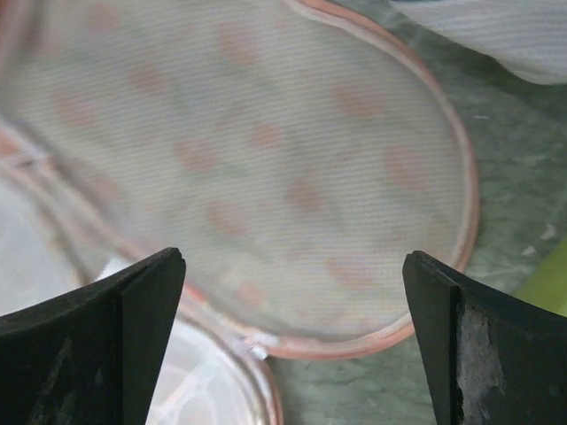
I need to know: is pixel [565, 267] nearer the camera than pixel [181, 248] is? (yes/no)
yes
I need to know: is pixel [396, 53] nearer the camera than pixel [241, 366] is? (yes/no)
yes
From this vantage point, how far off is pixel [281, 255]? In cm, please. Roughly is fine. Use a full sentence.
The camera sees pixel [281, 255] at a depth of 24cm.
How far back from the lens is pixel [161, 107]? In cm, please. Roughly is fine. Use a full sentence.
Pixel [161, 107] has a depth from the camera of 24cm.
